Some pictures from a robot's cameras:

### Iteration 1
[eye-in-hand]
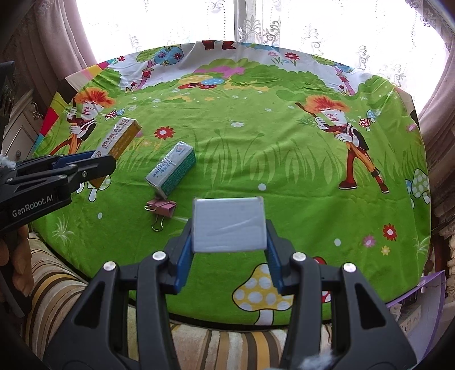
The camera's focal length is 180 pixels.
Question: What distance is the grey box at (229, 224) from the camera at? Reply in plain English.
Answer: Around 3.9 in.

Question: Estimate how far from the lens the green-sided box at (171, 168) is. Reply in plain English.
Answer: I'd estimate 7.8 in.

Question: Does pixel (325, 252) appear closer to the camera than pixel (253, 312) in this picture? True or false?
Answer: False


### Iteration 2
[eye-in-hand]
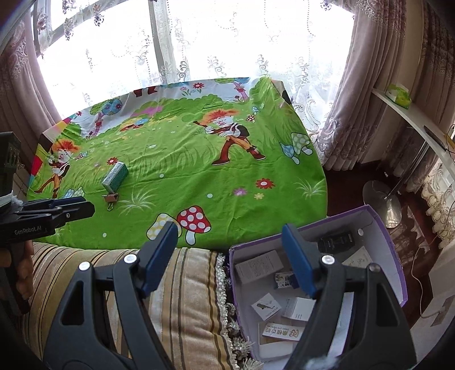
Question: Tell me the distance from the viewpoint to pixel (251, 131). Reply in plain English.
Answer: I'd say 18.2 in.


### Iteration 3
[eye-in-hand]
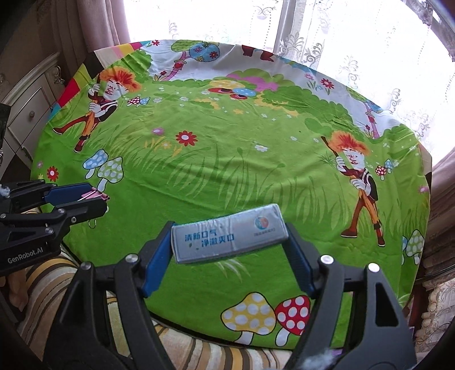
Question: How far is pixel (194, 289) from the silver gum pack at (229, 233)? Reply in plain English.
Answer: Roughly 4.8 in.

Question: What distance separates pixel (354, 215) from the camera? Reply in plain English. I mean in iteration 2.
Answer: Approximately 11.2 in.


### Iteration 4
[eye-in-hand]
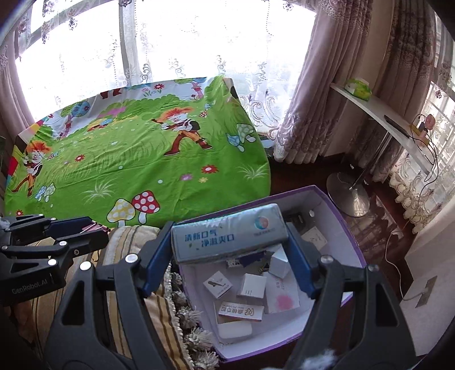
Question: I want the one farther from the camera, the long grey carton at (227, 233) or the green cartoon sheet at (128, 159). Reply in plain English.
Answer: My answer is the green cartoon sheet.

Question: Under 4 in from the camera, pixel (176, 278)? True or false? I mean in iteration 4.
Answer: False

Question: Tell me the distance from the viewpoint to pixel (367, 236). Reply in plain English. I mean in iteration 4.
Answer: I'd say 37.1 in.

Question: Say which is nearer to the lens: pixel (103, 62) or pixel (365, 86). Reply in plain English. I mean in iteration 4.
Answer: Pixel (103, 62) is closest.

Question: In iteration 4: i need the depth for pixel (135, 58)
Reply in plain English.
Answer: Approximately 22.2 in.

